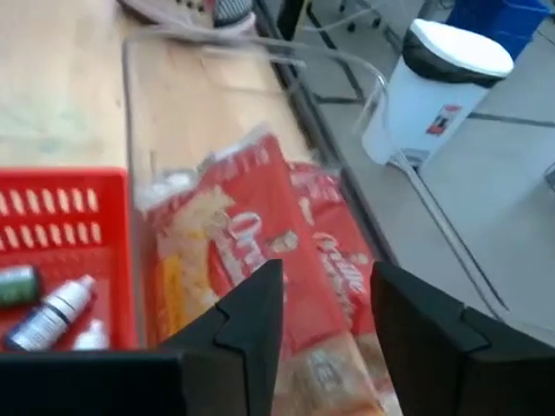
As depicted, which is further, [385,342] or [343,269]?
[343,269]

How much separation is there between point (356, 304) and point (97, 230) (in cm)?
15.7

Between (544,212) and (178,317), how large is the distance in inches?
90.96

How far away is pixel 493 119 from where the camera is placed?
2535 millimetres

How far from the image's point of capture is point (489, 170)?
207.3 cm

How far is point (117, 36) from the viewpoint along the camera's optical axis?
0.40m

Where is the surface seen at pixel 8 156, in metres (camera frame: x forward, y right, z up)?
(0.264, -0.187, 0.036)

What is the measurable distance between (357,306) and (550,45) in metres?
5.40

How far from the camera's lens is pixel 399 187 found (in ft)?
5.72

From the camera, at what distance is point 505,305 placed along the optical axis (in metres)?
1.44

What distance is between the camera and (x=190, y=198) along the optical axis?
0.23 meters

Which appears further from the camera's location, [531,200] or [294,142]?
[531,200]

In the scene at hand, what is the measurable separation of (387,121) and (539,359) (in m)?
1.79

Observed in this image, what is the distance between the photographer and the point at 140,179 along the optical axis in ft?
0.93

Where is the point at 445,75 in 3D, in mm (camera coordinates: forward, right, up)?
(1467, 673, 529)

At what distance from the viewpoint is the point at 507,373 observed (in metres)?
0.05

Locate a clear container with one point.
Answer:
(134, 105)

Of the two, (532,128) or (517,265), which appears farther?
(532,128)

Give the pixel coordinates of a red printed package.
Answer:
[286, 268]
